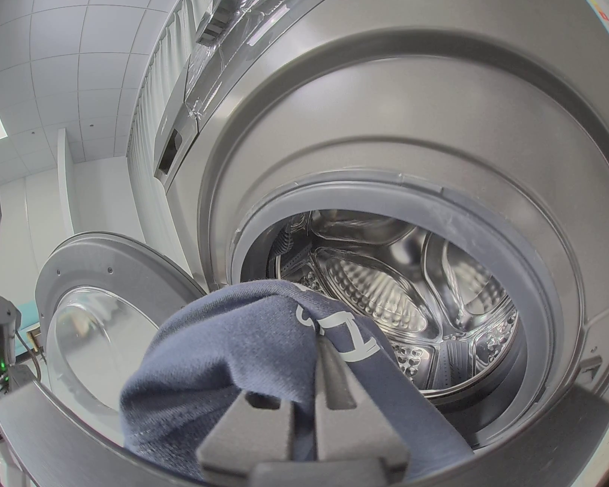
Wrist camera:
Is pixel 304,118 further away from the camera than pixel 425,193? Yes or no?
yes
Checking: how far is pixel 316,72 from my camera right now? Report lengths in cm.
roughly 8.8cm
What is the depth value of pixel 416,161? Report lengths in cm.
roughly 8.2cm
